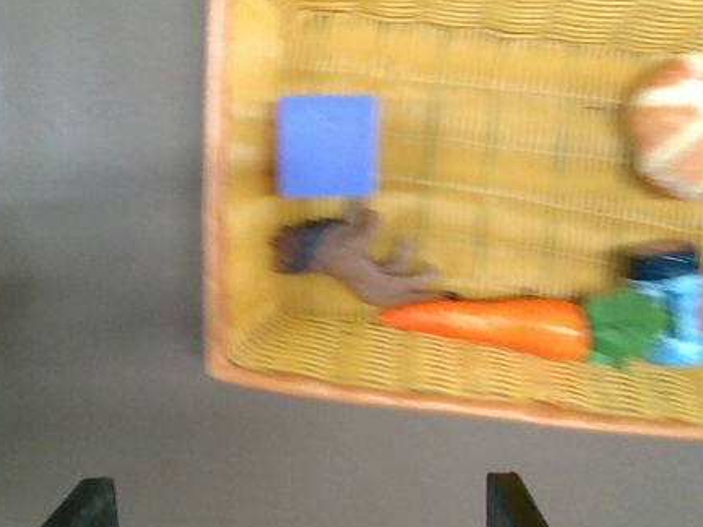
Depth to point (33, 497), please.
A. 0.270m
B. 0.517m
B. 0.517m
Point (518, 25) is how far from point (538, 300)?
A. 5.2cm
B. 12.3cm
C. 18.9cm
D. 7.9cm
C. 18.9cm
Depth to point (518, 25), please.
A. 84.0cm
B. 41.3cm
B. 41.3cm
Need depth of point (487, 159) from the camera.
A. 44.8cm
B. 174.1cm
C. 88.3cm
A. 44.8cm
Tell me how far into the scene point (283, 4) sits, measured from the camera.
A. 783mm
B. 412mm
B. 412mm
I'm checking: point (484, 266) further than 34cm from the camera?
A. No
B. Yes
B. Yes
